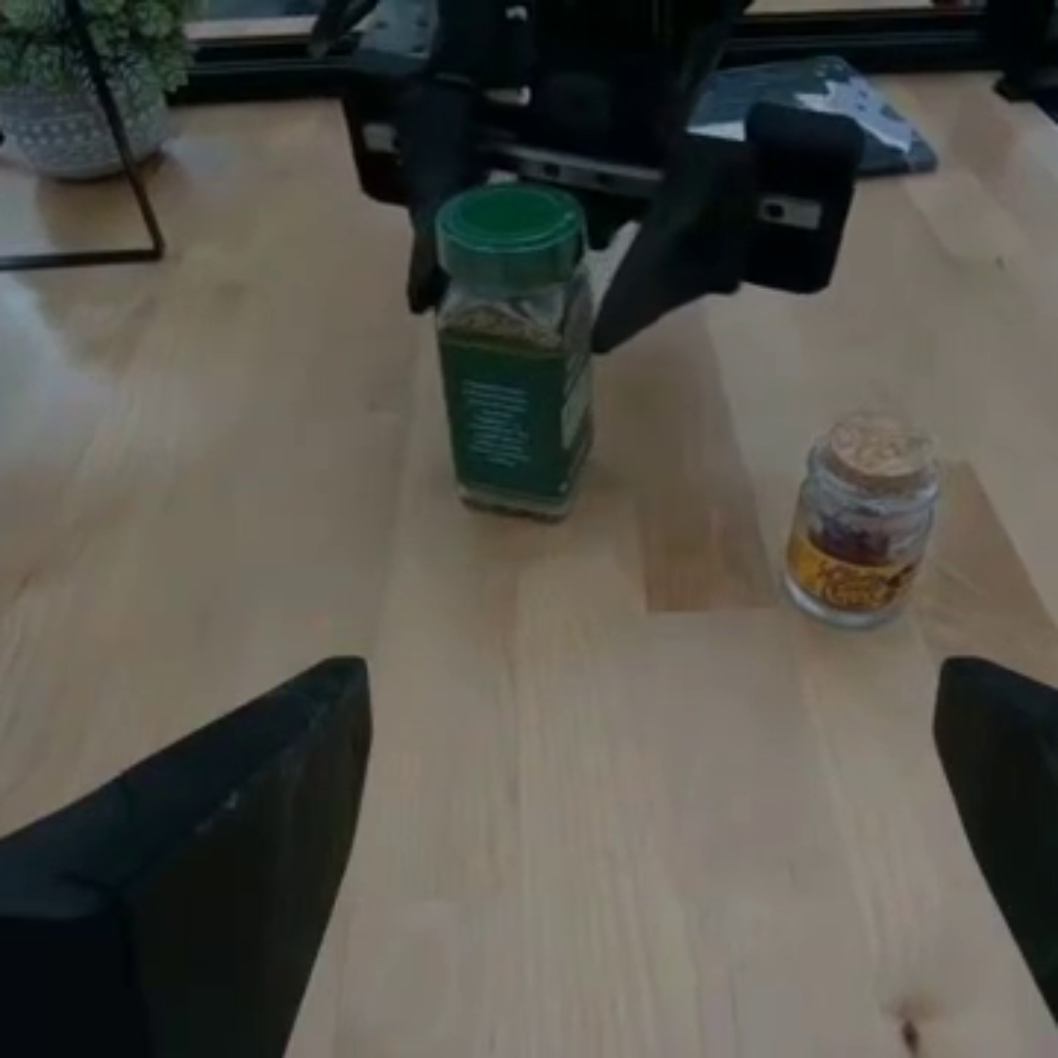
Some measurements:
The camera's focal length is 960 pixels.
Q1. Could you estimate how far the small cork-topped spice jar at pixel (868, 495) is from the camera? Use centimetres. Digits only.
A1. 26.9

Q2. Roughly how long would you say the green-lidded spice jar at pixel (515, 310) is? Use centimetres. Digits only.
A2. 10.8

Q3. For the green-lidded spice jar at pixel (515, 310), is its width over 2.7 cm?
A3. Yes

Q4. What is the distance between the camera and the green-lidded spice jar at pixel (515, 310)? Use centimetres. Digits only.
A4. 27.9

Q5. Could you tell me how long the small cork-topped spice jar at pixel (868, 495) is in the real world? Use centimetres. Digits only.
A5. 6.5

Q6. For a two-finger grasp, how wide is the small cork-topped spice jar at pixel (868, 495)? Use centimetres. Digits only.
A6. 3.8

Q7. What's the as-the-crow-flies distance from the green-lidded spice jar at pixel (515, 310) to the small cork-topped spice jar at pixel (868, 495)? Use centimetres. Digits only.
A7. 11.5

